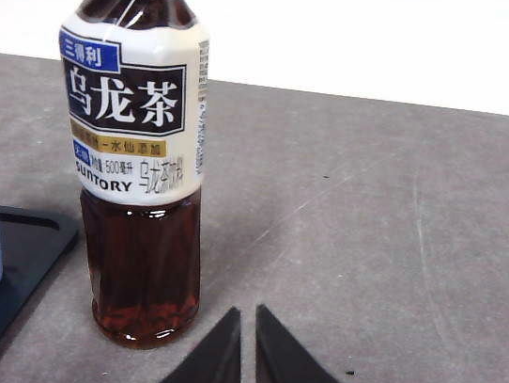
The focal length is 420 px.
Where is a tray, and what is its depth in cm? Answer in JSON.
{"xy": [36, 236], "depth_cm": 31.0}
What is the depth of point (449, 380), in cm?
24.7
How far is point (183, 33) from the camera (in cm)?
16.1
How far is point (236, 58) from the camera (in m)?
0.65
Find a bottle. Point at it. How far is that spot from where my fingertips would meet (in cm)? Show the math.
Where the fingertips would meet: at (250, 320), depth ≈ 12.3 cm
Bottle: at (133, 50), depth ≈ 15.4 cm
Forward = object depth - fingertip depth = 15.4 - 12.3 = 3.1 cm
Right of the fingertips ≈ -4.2 cm
Down from the fingertips ≈ -9.0 cm
Total distance = √(forward² + right² + down²) = √(3.1² + (-4.2)² + (-9.0)²) = 10.4 cm
